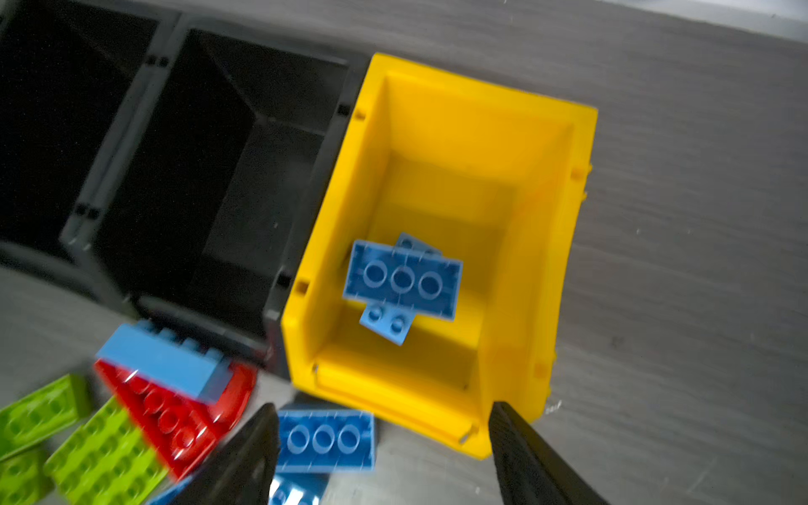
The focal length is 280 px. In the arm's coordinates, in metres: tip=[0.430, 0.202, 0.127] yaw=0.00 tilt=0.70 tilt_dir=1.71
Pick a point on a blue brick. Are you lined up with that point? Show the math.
Blue brick: at (325, 438)
Spot straight below the gripper: (398, 377)
Offset right in the image ≈ -0.048 m
Offset up in the image ≈ -0.039 m
Image right, in the arm's axes = (cos(yaw), sin(yaw)) = (cos(0.00), sin(0.00)) = (1.000, 0.000)
Image up, in the arm's axes = (-sin(yaw), cos(yaw)) = (0.000, 1.000)
Move = offset right · image right + offset up · image up = -0.048 · (1.000, 0.000) + (-0.039) · (0.000, 1.000) = (-0.048, -0.039) m
Target = tip + move = (0.430, 0.202) + (-0.048, -0.039) = (0.382, 0.163) m
Distance to move = √((-0.048)² + (-0.039)²) = 0.062 m
Lined up (within 0.02 m)? 0.062 ≥ 0.02, so no
